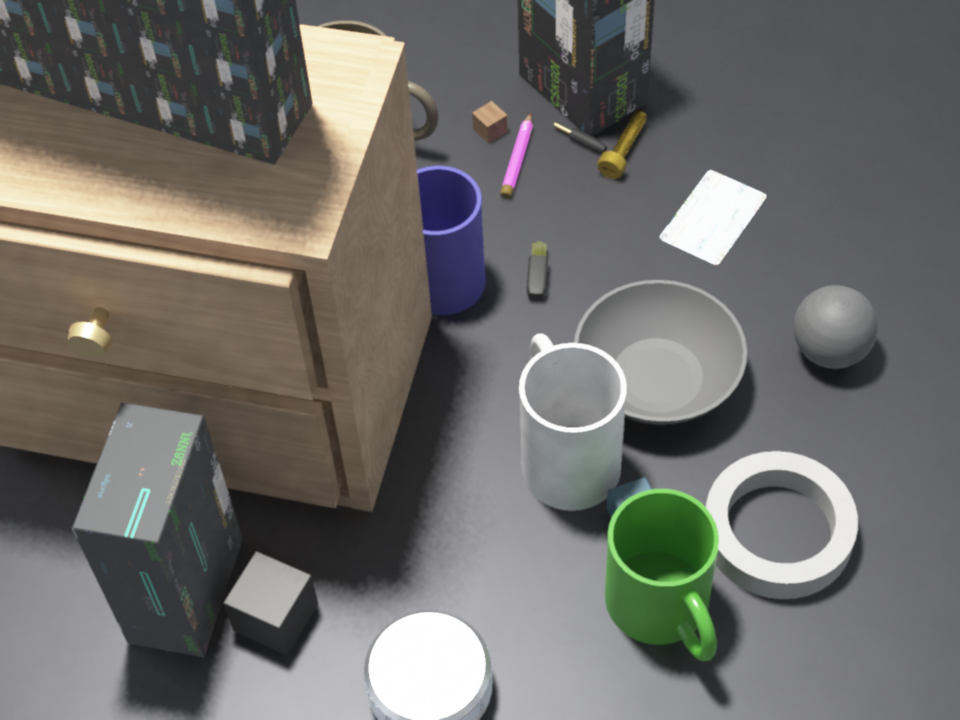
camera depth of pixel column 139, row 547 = 103.3 cm
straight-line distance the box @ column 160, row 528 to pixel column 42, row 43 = 30.3 cm
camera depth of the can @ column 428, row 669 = 111.0 cm
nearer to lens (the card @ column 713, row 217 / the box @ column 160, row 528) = the box
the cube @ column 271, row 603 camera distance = 113.1 cm
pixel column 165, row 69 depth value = 98.3 cm
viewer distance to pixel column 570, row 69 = 138.0 cm
